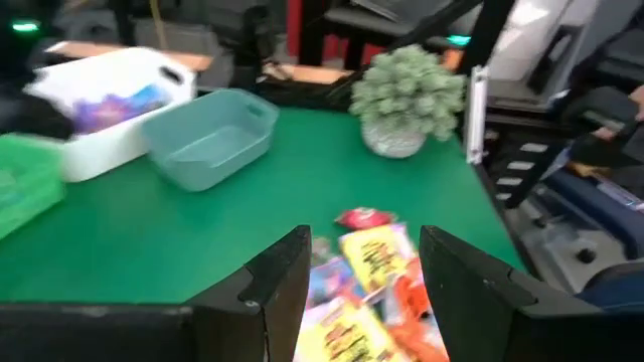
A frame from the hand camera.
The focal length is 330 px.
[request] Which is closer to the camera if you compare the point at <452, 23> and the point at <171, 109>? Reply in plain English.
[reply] Looks like the point at <171, 109>.
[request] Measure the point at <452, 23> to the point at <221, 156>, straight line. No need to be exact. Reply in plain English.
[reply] Best guess: 378 mm.
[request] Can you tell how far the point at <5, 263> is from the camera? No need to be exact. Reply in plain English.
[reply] It's 296 mm away.
